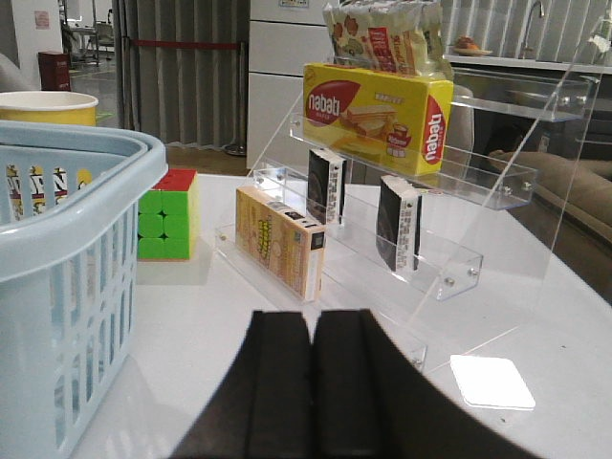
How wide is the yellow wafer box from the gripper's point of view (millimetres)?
About 92 mm
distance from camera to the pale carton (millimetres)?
About 517 mm
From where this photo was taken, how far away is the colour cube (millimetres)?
About 553 mm
